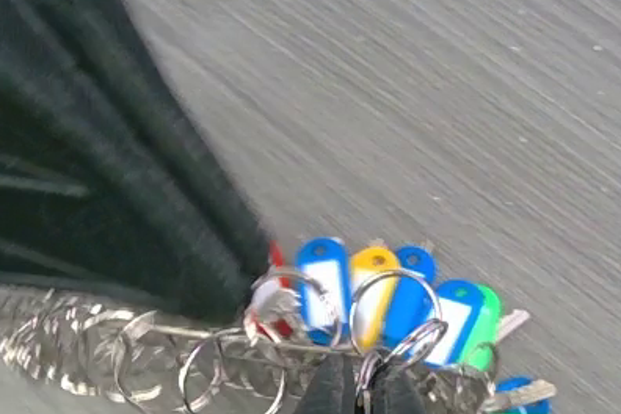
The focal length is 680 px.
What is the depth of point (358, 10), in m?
0.345
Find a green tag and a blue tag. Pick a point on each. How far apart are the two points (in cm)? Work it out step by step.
Green tag: at (479, 353), depth ~ 27.4 cm
Blue tag: at (410, 306), depth ~ 27.8 cm
Difference across the image ~ 3.4 cm
Depth difference = 27.8 - 27.4 = 0.4 cm
Total distance = sqrt(difference across the image**2 + depth difference**2) = sqrt(3.4**2 + 0.4**2) = 3.4 cm
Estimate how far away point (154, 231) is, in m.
0.125
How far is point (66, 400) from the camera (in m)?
0.267
